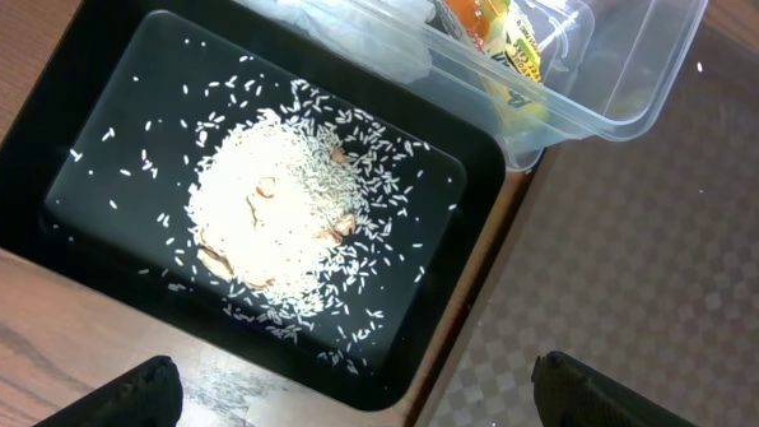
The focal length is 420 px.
the black tray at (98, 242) lateral offset from jaws: left by 16.7 cm
the black tray along-axis distance ahead of gripper: 16.6 cm
